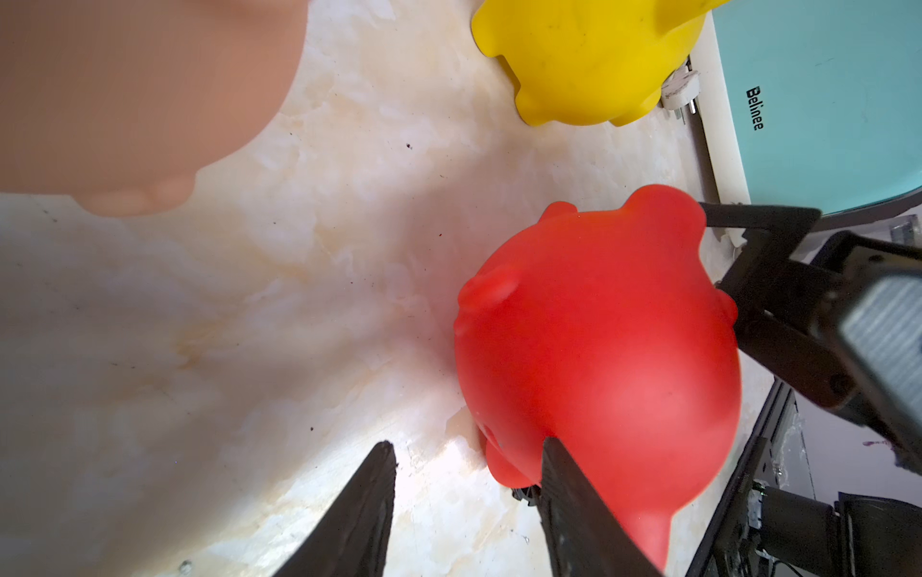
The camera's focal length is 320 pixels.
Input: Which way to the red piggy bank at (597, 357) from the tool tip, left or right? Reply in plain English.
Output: For alignment with the red piggy bank at (597, 357), the direction of travel is right.
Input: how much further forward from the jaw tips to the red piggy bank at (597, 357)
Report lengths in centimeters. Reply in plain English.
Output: The approach-axis offset between the TCP and the red piggy bank at (597, 357) is 1.1 centimeters.
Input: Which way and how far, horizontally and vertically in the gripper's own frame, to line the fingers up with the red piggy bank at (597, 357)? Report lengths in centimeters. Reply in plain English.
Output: Aligning the claw with the red piggy bank at (597, 357) in the gripper frame takes 3.8 centimeters to the right and 2.7 centimeters up.
